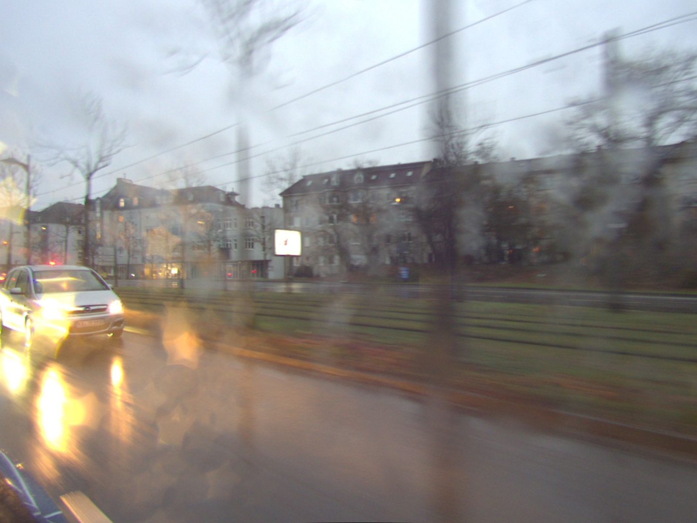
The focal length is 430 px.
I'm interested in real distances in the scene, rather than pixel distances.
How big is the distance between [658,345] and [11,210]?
27738 millimetres

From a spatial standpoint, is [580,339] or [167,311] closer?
[580,339]

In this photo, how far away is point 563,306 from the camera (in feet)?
47.5

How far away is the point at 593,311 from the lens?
42.9ft

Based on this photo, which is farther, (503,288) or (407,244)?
(407,244)

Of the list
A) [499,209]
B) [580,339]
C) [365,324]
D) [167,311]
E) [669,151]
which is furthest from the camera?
[499,209]

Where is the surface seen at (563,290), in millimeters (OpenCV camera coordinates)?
(11676, 1502, 23243)

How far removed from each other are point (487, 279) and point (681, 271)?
39.2ft

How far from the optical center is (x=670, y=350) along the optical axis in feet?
21.9

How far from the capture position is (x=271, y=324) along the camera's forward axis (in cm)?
1071

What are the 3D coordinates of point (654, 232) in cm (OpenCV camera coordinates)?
(1713, -157, 2370)

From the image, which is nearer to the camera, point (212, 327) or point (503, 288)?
point (212, 327)

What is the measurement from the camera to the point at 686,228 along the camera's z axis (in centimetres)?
2469

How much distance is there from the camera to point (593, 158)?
915 inches

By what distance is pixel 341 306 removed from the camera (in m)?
16.1

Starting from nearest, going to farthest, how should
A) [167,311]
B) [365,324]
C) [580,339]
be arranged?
[580,339] → [365,324] → [167,311]

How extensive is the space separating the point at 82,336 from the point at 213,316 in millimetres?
4186

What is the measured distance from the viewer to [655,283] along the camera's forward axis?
21.7 meters

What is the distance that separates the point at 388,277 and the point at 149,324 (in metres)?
27.3

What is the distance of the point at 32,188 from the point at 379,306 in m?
20.0

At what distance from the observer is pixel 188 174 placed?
102ft

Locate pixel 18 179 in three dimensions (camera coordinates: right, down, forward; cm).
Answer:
(-1702, -412, 2300)

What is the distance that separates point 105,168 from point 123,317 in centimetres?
677
